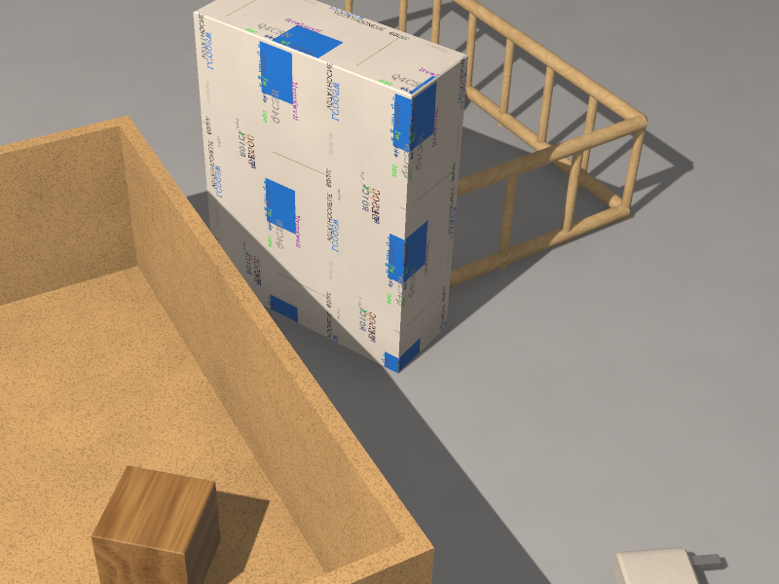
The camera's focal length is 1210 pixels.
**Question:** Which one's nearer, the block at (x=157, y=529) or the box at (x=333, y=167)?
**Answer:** The block.

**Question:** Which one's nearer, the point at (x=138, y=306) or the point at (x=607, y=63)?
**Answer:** The point at (x=138, y=306).

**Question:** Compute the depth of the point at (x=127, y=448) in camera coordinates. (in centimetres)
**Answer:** 73.1 cm.

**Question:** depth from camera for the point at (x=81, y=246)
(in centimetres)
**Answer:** 83.2 cm.

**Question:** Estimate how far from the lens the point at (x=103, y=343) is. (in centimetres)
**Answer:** 80.2 cm.

